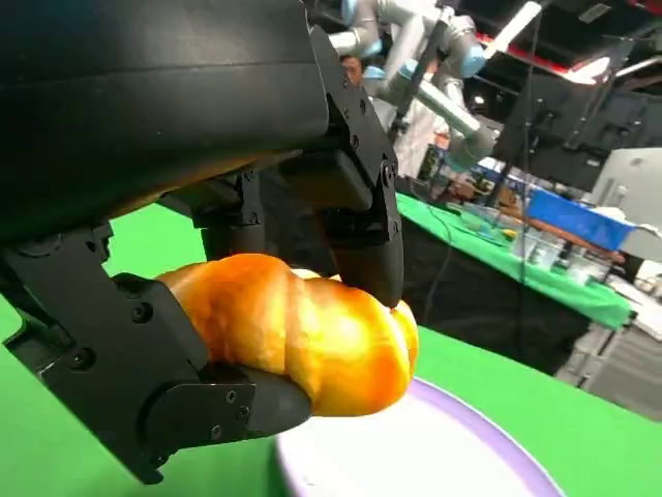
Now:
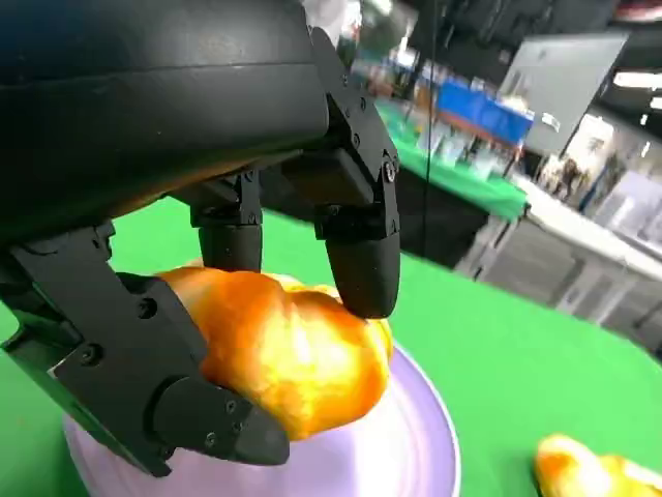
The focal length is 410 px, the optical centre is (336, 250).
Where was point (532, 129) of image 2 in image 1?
[631, 236]
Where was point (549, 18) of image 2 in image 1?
[639, 127]
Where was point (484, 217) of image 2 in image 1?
[585, 324]
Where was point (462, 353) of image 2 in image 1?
[580, 462]
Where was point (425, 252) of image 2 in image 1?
[522, 358]
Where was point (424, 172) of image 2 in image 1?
[518, 275]
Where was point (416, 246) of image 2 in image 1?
[510, 350]
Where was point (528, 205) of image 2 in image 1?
[634, 313]
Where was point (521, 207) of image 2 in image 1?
[626, 315]
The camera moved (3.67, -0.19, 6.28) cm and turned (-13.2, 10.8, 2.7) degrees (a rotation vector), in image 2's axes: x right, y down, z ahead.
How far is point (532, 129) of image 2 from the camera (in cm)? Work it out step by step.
Match in image 1: (631, 236)
Lens distortion: small
With the camera's turn undone = (631, 236) rotated by (13.2, -10.8, -2.7) degrees = (532, 134)
Disparity in y = 134 - 129 = 5 px, too small to triangulate
Depth ≈ 110.4 cm
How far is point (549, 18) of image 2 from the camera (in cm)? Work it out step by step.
Match in image 1: (639, 127)
Lens distortion: small
With the camera's turn undone = (639, 127) rotated by (13.2, -10.8, -2.7) degrees = (548, 23)
Disparity in y = 23 - 18 = 5 px, too small to triangulate
Depth ≈ 195.4 cm
